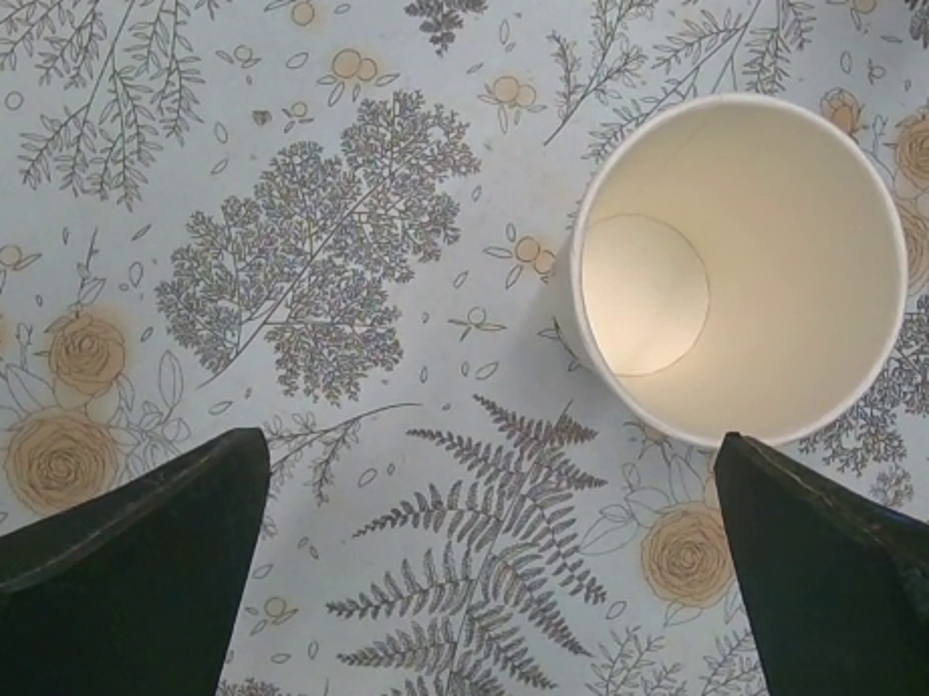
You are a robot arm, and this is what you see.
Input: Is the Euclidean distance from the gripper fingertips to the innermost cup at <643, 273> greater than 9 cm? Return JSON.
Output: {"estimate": true}
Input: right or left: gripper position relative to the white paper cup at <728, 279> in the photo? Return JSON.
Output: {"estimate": "left"}
